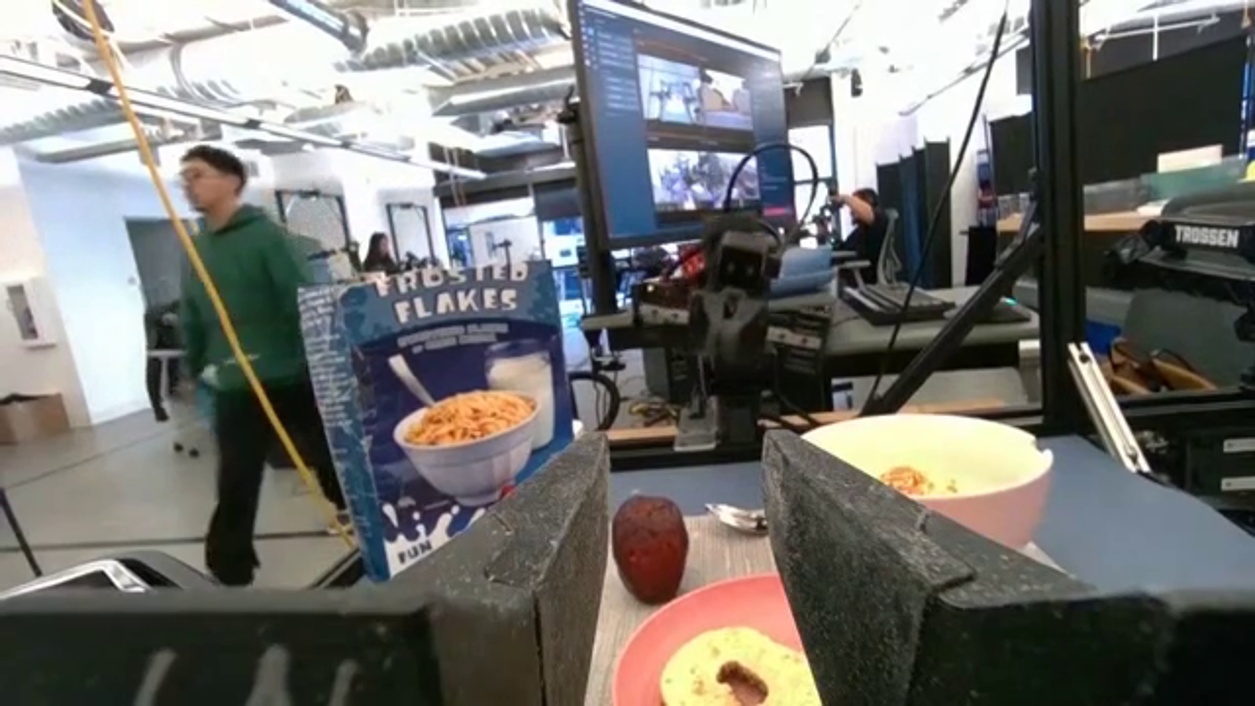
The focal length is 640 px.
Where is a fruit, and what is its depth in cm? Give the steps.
Pixel: (648, 528)
Opposite edges: (650, 497), (650, 603)
Span in pixels = 603 - 497 = 106 px
Actual span ≈ 7.6 cm
Depth = focal length × actual span / span in pixels = 640 × 7.6 / 106 = 45.9 cm
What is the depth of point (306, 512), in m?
3.029
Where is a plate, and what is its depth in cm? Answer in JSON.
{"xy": [738, 601], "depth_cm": 42.7}
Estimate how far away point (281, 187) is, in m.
4.893
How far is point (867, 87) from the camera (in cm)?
498.3
